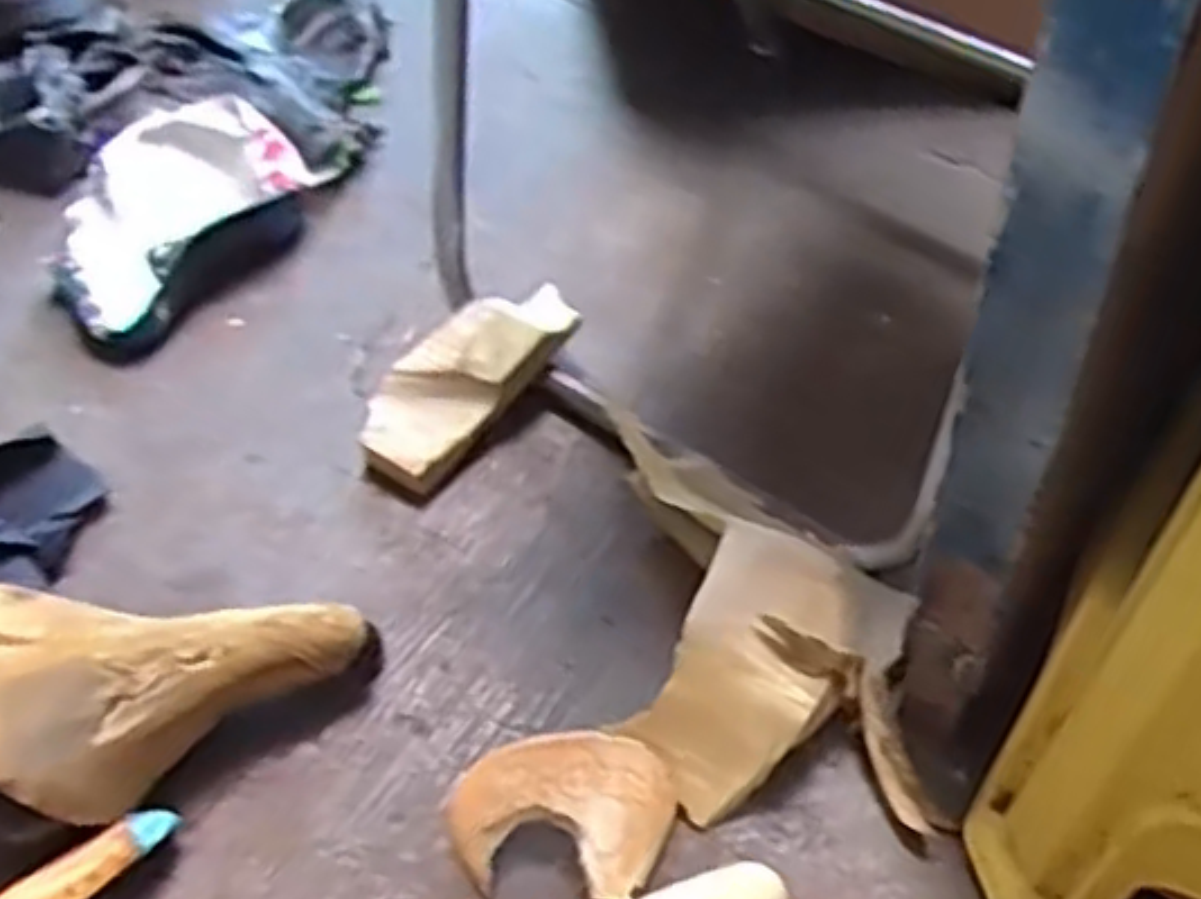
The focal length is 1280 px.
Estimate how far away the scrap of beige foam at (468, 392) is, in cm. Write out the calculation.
Edge pixels: (550, 283), (379, 476)
Actual span: about 18.1 cm
Apparent span = sqrt((550 - 379)^2 + (476 - 283)^2) = 258 px
Distance from the camera = focal length * actual span / apparent span = 1280 * 18.1 / 258 = 89.8 cm
